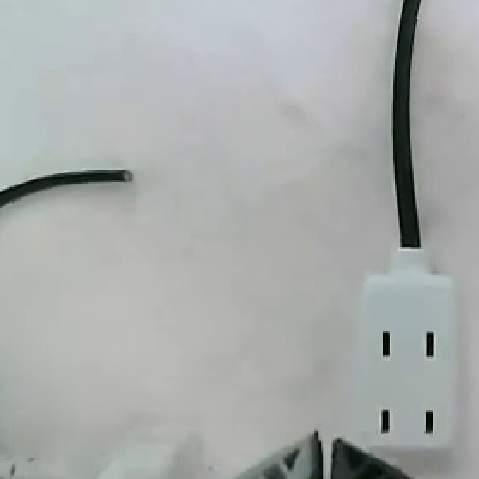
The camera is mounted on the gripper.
Find the true width of the white plug @ (406,356). Report lengths in cm. 2.7
how long the white plug @ (406,356) in real life
Report lengths in cm. 5.8
